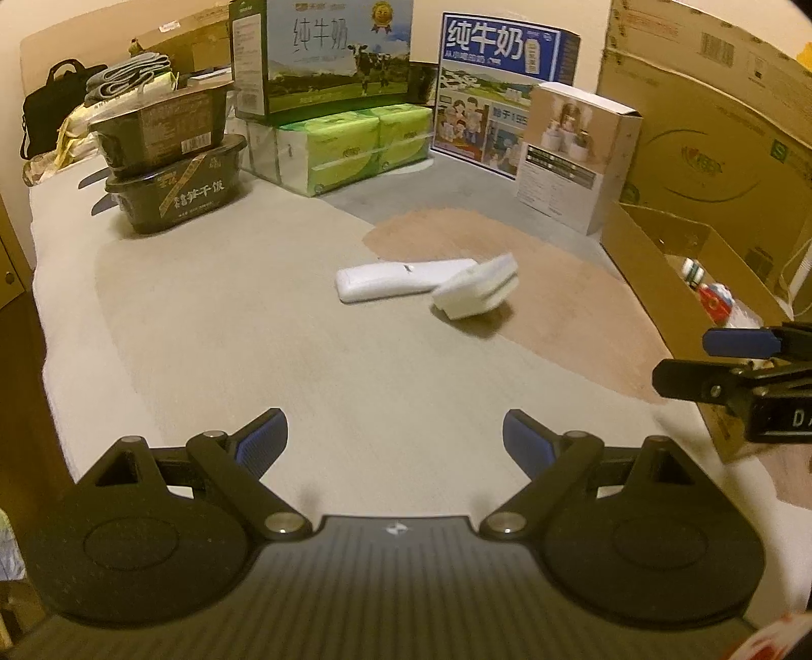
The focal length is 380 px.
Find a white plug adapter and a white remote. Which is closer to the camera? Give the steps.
White plug adapter: pixel (475, 288), depth ≈ 28.2 cm
White remote: pixel (400, 279), depth ≈ 34.0 cm
Compare the depths: 28.2 < 34.0
Answer: white plug adapter
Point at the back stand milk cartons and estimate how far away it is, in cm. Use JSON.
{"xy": [330, 55], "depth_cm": 43.6}
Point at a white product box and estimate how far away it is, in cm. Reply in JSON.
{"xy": [574, 158], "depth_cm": 42.8}
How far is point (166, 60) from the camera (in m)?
0.747
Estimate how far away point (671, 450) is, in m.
0.073
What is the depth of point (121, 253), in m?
0.385
